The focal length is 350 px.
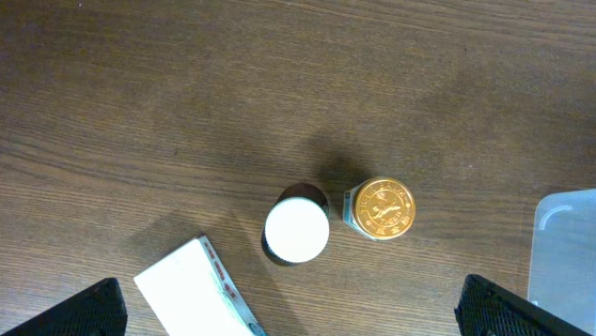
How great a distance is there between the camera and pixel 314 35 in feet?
0.953

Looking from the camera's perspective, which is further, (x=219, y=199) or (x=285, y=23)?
(x=285, y=23)

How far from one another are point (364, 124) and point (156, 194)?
17.4cm

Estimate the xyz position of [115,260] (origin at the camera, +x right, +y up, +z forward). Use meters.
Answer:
(-0.140, -0.071, 0.262)

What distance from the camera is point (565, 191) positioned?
10.90 inches

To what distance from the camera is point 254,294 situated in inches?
10.28

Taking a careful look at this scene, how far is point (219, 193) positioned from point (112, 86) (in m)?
0.125

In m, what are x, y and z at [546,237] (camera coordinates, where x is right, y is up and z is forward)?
(0.196, -0.054, 0.272)

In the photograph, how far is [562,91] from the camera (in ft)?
0.945

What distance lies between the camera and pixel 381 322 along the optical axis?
0.854 ft

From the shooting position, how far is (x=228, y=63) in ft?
0.938

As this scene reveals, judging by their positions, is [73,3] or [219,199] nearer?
[219,199]

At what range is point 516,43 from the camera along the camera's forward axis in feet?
0.962

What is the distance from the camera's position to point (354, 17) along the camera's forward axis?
0.963ft

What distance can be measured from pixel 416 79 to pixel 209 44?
0.173m

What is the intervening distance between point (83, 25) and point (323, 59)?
0.664 feet

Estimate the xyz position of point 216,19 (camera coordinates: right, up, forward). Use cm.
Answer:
(-6.9, 12.4, 29.1)

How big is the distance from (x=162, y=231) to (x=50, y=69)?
0.541ft

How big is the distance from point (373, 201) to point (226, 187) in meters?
0.116

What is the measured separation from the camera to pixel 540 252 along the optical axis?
10.64 inches
